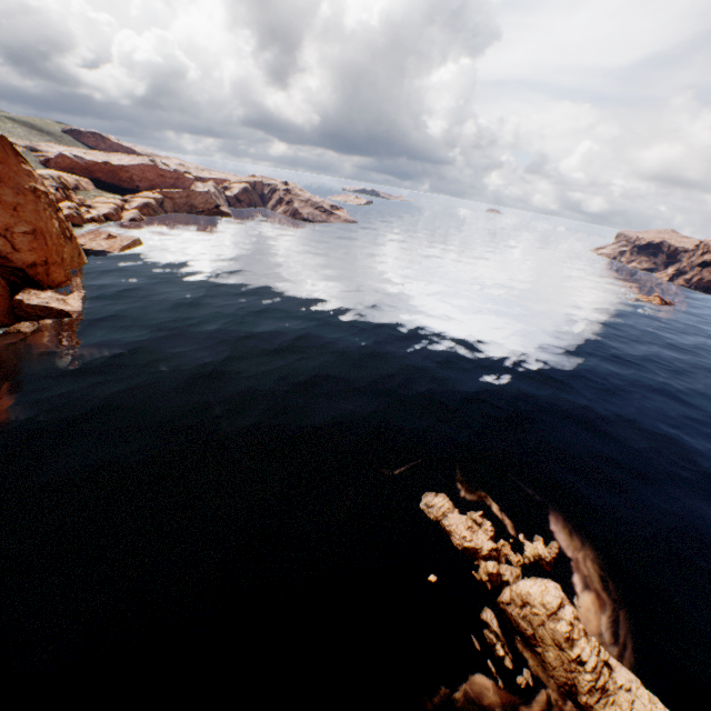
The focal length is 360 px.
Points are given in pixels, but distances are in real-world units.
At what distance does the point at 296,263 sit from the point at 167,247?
27496mm

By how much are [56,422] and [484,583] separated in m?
33.9

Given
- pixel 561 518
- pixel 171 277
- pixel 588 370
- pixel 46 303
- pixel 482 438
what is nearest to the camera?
pixel 561 518

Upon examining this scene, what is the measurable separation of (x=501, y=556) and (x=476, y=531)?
81.4 inches

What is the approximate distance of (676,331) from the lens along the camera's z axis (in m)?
76.6

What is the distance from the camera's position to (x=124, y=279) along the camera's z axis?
57.2 meters

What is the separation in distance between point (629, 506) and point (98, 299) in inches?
2564

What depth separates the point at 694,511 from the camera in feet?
99.4

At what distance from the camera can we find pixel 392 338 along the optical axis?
172 feet

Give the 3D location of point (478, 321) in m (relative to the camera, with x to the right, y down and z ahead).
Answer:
(22.07, -6.09, 63.91)

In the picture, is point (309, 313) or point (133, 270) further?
point (133, 270)

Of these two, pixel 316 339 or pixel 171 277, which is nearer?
pixel 316 339

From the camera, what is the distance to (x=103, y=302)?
48.8 m

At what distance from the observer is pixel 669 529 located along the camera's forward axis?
92.4 ft

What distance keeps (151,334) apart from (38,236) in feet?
72.8

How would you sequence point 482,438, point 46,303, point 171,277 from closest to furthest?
point 482,438 < point 46,303 < point 171,277

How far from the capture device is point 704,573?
25109 millimetres

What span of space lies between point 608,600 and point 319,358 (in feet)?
109

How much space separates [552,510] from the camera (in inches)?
1109

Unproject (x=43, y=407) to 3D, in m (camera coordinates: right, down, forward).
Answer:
(-26.23, 4.35, 29.92)

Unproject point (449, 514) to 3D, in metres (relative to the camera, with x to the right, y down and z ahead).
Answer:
(6.77, 11.49, 25.62)

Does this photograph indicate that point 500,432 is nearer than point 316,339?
Yes

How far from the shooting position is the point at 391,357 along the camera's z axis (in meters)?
47.0
